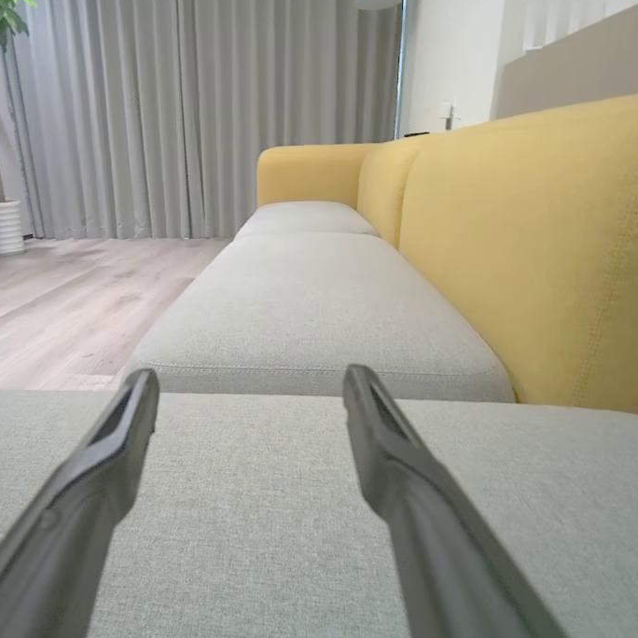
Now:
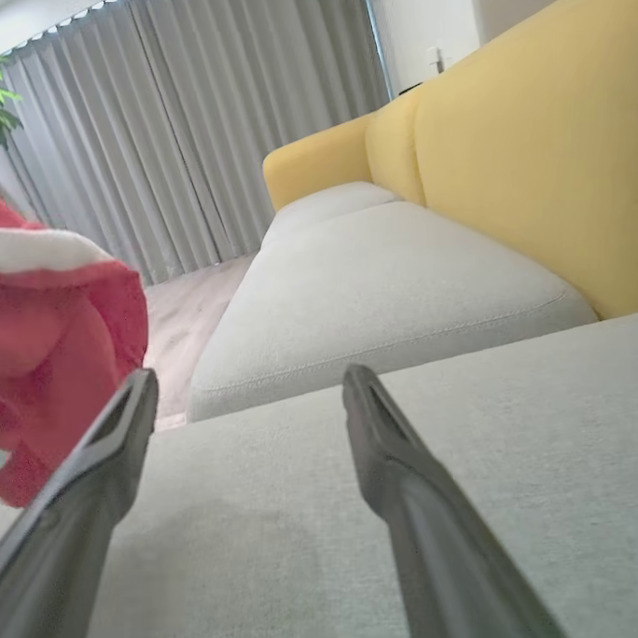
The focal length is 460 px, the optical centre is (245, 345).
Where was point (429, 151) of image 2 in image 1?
[416, 199]
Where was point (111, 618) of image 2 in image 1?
hidden
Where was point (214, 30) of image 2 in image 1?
[252, 9]
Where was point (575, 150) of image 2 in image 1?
[542, 246]
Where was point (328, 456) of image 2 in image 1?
[252, 460]
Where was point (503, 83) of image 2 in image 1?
[499, 163]
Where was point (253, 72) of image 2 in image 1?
[276, 64]
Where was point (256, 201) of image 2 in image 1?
[243, 188]
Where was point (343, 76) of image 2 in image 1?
[359, 98]
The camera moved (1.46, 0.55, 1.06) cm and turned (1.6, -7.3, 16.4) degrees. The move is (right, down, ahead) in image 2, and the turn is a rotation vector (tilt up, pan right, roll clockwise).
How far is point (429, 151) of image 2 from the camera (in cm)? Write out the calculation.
Match in image 1: (416, 199)
Lens distortion: small
With the camera's turn undone = (416, 199) rotated by (-1.6, 7.3, -16.4) degrees = (434, 153)
Shift in x = 434 - 429 = 5 px, too small to triangulate
Depth ≈ 128.0 cm
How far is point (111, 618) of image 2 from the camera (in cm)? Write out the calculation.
Match in image 1: hidden, so can't triangulate
Depth ≈ 26.7 cm
